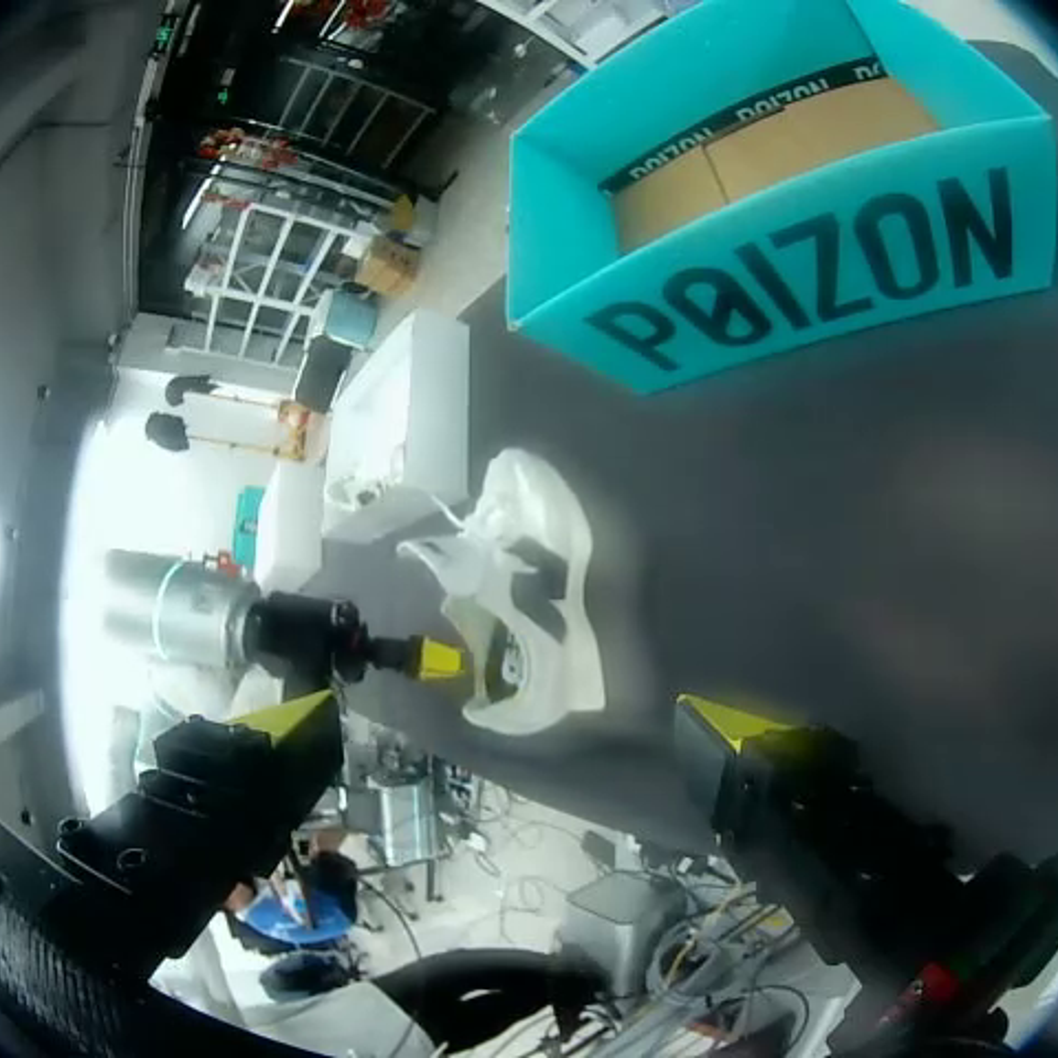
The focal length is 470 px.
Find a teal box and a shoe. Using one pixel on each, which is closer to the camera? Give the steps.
Teal box: at (794, 285), depth ≈ 22.1 cm
Shoe: at (510, 574), depth ≈ 41.1 cm
Comparison: 22.1 < 41.1
Closer to the camera: teal box
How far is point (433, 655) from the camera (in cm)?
38.5
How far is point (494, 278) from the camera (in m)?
2.102
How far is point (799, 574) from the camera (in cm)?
28.4
